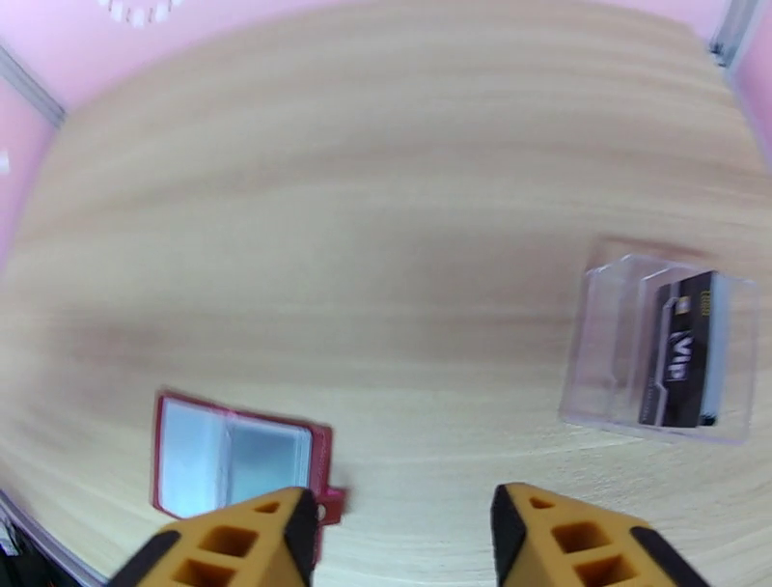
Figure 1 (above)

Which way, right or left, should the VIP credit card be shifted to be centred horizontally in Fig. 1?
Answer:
left
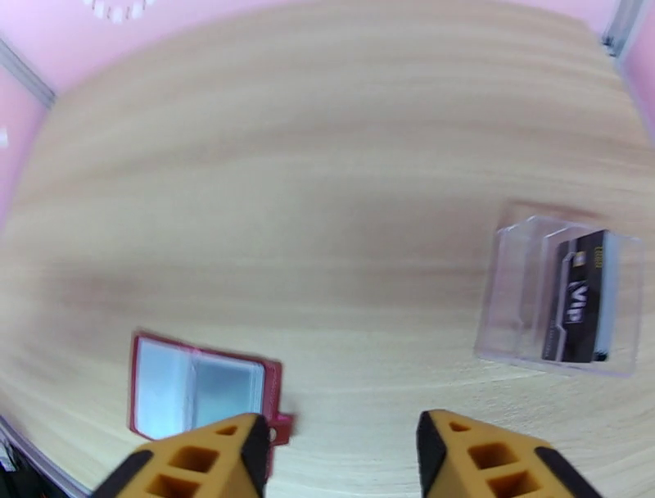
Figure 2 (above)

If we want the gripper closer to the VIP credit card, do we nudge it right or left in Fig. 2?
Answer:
right
